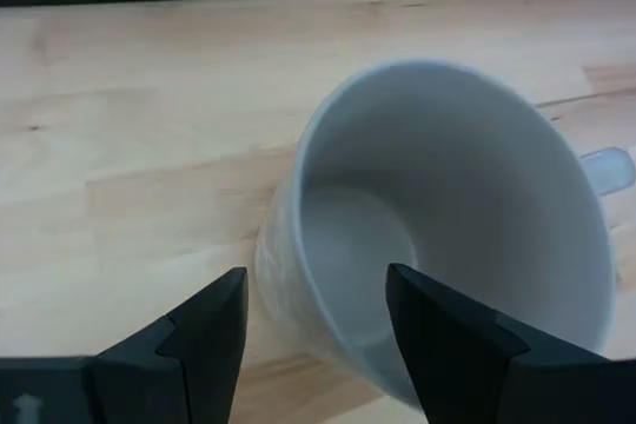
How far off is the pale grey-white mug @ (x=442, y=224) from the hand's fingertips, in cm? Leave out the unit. 9.6
